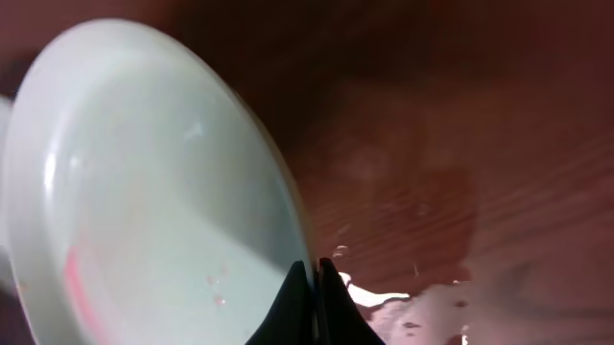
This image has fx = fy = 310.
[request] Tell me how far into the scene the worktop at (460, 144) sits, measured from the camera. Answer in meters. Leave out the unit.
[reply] 0.202
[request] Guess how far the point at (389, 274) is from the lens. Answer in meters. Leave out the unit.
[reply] 0.226
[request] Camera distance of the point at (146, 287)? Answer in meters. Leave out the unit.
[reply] 0.124
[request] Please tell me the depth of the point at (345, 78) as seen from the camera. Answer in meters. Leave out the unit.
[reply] 0.214
